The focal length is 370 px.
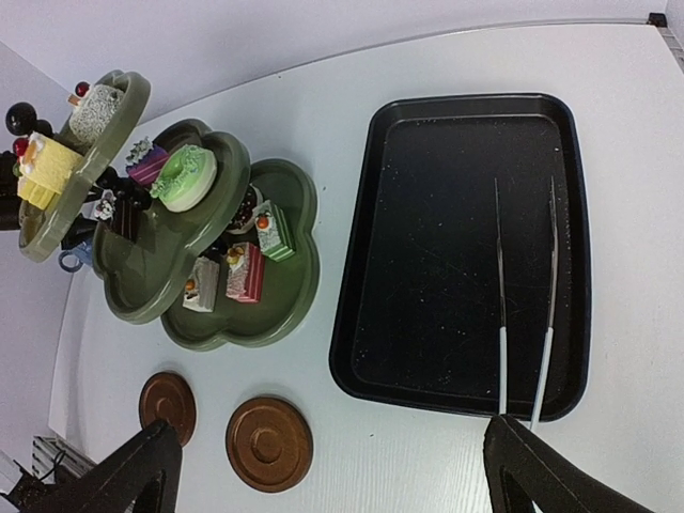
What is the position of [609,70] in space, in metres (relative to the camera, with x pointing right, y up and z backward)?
(0.356, 0.242, -0.340)

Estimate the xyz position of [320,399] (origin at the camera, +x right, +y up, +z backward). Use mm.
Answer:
(-15, -148, -364)

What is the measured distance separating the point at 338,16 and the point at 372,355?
488mm

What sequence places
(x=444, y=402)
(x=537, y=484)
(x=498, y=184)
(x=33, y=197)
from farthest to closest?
(x=498, y=184), (x=444, y=402), (x=33, y=197), (x=537, y=484)

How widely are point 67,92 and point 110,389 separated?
26.02 inches

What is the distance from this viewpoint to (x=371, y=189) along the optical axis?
0.410 meters

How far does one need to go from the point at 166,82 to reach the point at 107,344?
51.6 cm

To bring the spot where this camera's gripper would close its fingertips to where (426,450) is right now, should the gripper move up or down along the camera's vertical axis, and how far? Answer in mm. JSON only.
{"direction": "down", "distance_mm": 129}

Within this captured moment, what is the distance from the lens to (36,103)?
1.855ft

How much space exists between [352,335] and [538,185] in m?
0.251

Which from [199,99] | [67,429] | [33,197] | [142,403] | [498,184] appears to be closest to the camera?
[33,197]

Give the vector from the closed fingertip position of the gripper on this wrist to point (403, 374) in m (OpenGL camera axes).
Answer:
(0.067, -0.061, -0.245)

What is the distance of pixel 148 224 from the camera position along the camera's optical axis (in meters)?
0.360

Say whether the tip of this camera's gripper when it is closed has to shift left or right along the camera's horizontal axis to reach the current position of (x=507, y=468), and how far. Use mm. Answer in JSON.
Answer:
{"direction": "right", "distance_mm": 45}

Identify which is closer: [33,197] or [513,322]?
[33,197]

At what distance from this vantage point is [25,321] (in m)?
0.554

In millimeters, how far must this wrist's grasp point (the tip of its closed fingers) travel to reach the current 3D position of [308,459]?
292

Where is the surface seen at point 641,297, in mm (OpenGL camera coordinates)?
(291, -38, -262)

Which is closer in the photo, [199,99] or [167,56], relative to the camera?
[167,56]

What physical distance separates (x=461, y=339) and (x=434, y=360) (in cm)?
3.2

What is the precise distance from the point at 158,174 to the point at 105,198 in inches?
3.52

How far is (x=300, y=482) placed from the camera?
0.339 metres

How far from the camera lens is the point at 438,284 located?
0.354m

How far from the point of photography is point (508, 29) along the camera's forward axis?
42.2 centimetres

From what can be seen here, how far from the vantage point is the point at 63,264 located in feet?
1.961

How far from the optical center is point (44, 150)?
203mm

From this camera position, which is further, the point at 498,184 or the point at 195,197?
the point at 498,184
